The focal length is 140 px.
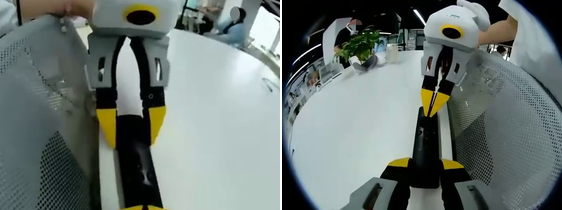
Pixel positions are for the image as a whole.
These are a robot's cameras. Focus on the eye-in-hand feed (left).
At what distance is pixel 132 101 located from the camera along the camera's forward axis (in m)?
0.23

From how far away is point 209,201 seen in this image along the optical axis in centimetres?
12.3

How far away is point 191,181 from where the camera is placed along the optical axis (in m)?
0.14

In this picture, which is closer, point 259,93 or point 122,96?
point 122,96

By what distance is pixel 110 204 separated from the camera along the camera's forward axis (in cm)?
11.3

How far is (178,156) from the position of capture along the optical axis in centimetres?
16.4

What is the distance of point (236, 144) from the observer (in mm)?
188

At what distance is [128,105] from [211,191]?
0.556 ft

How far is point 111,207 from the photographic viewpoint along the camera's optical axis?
4.38 inches

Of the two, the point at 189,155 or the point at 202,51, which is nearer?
the point at 189,155

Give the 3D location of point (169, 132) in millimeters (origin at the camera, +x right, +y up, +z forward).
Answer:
(41, -38, 188)

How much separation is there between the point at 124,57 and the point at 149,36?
0.21m

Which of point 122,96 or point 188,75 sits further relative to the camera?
point 188,75

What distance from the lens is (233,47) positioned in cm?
74.8

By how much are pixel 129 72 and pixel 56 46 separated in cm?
15.4

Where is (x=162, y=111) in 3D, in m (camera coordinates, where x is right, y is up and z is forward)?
(0.025, -0.007, 0.159)

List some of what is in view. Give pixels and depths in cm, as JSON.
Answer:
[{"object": "remote", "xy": [137, 166], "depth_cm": 13.6}]

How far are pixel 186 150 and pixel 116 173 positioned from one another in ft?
0.31
